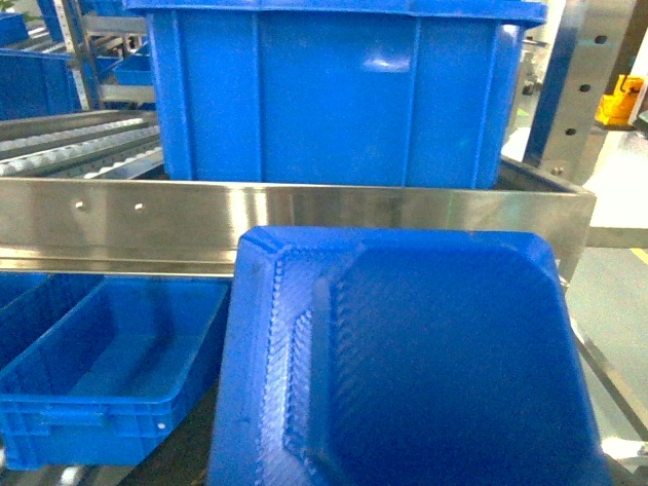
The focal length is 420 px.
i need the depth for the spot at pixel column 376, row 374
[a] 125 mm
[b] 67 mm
b
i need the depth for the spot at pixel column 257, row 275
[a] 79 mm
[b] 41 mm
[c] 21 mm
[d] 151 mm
a
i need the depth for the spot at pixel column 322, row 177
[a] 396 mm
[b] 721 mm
a
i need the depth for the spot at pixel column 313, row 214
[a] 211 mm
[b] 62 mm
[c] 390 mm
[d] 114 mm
c
